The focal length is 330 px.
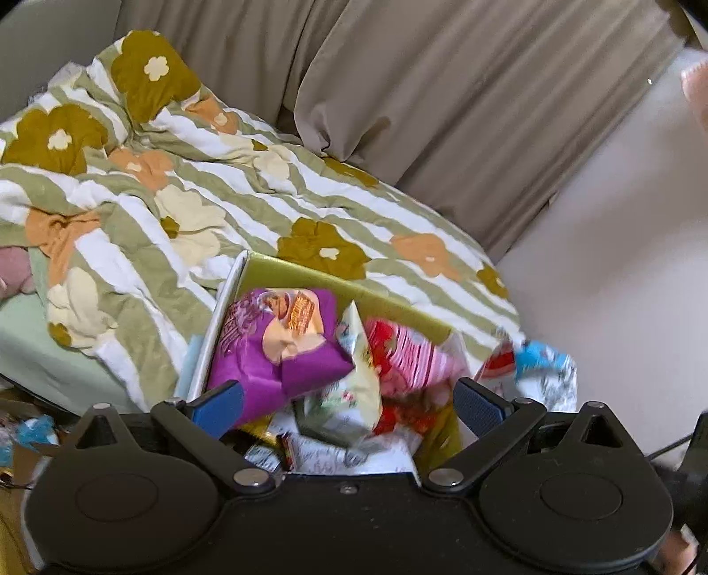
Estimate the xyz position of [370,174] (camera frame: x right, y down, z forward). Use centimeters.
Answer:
(6.4, -53.2, 128.3)

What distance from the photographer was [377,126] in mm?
1099

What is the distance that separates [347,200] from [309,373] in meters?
0.90

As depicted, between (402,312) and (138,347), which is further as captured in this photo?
(138,347)

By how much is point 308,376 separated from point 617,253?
4.118 ft

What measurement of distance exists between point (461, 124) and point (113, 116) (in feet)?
3.98

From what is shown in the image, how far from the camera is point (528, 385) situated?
0.20 m

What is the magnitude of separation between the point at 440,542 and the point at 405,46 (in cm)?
123.6

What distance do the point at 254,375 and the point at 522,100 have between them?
4.457 ft

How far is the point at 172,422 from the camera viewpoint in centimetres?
7.7

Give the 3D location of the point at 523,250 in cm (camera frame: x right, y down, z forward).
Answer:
(79.1, -25.2, 139.2)

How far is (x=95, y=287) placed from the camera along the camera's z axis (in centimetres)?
40.4

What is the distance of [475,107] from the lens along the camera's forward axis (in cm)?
106.0

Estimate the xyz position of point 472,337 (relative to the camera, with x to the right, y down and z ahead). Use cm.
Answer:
(34.4, 9.9, 92.1)

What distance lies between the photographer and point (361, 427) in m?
0.23

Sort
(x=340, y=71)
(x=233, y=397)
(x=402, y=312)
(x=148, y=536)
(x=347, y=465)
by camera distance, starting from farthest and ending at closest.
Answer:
1. (x=340, y=71)
2. (x=402, y=312)
3. (x=347, y=465)
4. (x=233, y=397)
5. (x=148, y=536)

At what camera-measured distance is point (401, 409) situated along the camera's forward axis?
30.7 centimetres

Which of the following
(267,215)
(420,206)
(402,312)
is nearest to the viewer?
(402,312)

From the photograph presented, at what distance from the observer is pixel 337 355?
0.19 metres

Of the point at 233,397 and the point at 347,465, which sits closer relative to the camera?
the point at 233,397

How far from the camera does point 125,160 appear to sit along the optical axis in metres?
0.64

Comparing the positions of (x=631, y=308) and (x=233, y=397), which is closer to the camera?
(x=233, y=397)

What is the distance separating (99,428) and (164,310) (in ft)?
1.56
